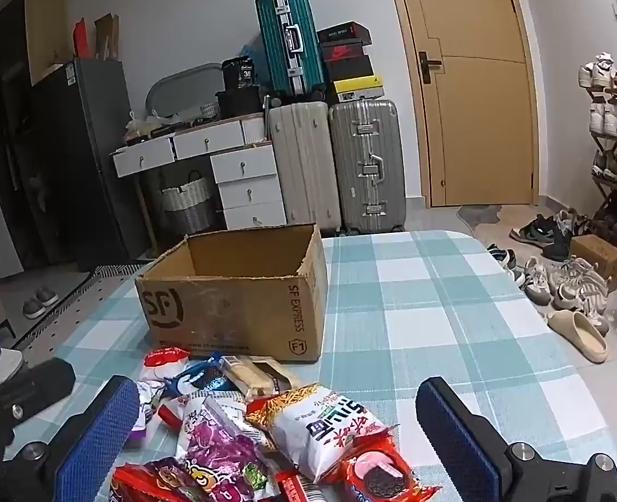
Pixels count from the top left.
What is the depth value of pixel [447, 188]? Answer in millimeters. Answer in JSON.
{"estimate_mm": 2211}
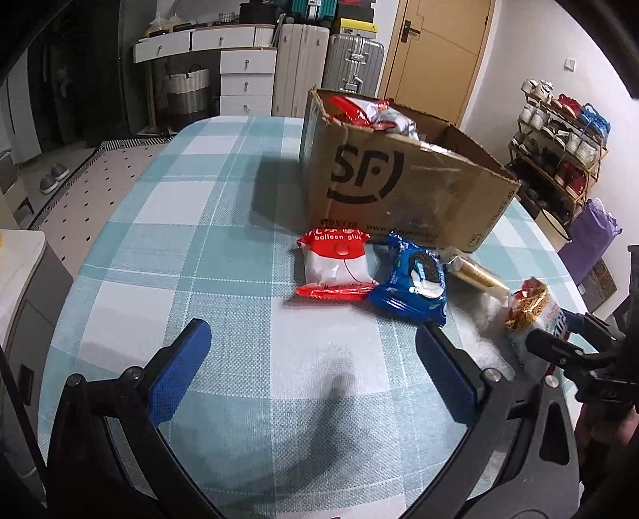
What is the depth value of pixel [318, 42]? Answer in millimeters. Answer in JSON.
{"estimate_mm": 1084}
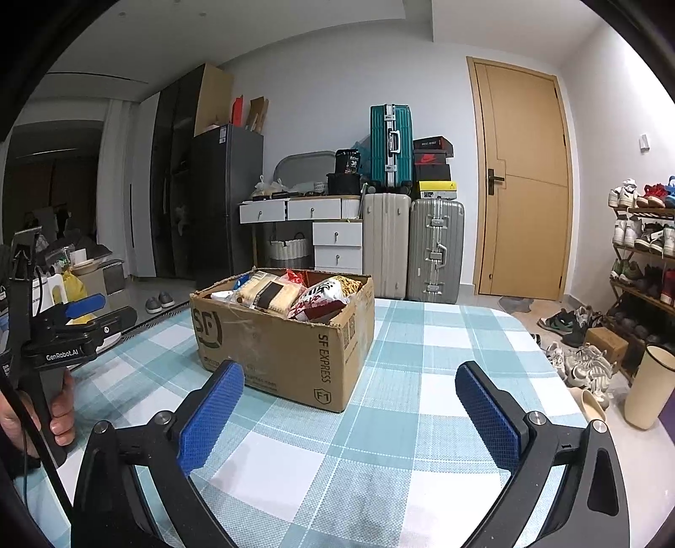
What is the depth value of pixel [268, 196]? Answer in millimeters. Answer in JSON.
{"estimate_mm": 1840}
